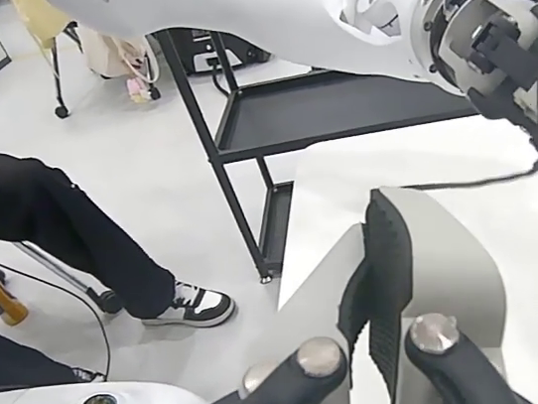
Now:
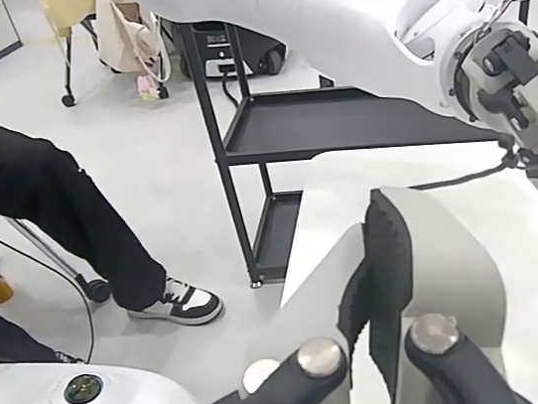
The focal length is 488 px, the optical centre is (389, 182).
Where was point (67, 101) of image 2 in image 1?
[61, 113]
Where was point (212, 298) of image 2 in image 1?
[224, 298]
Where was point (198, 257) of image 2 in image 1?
[205, 258]
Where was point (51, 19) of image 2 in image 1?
[33, 31]
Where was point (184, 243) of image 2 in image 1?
[190, 245]
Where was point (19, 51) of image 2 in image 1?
[8, 67]
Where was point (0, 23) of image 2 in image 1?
out of view
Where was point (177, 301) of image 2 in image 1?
[188, 305]
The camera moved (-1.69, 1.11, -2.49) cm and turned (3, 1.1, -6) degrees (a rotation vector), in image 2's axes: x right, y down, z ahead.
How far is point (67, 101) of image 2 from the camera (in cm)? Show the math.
In image 1: (61, 113)
Lens distortion: small
Without the rotation = (61, 113) rotated by (-3, -1.1, 6) degrees = (58, 104)
Shift in x = 58 - 67 = -9 px, too small to triangulate
Estimated depth ~ 166.3 cm
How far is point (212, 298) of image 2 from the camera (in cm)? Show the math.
In image 1: (224, 298)
Lens distortion: small
Without the rotation = (224, 298) rotated by (-3, -1.1, 6) degrees = (198, 307)
Shift in x = 198 - 212 = -14 px
Pixels from centre = 198 - 389 = -191 px
Depth = (focal length * move right - pixels from centre * move ahead) / shift = (488 * (-1.69) - (-191) * (-2.49)) / (-14) = (-824.72 - 475.59) / (-14) = -1300.31 / (-14) = 92.9 cm
